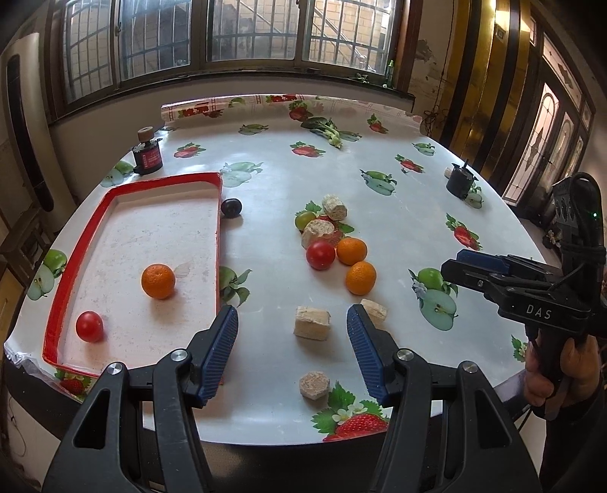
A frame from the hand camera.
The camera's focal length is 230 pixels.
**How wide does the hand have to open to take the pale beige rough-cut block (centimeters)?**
Roughly 3.1 cm.

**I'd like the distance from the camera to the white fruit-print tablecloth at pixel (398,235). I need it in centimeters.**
Roughly 31.6 cm.

